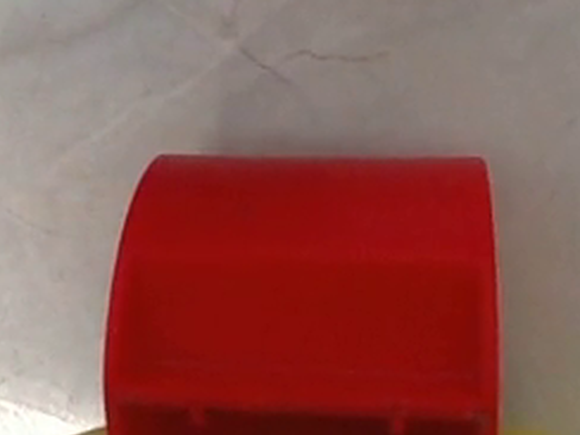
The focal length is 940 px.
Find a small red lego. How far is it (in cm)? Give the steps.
Position in the image: (303, 345)
Edge pixels: (110, 426), (497, 426)
Apparent span = 497 - 110 = 387 px
True span ≈ 3.0 cm
Distance from the camera = focal length × true span / apparent span = 940 × 3.0 / 387 = 7.3 cm
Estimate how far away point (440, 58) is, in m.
0.09
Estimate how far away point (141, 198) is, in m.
0.08
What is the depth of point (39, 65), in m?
0.10
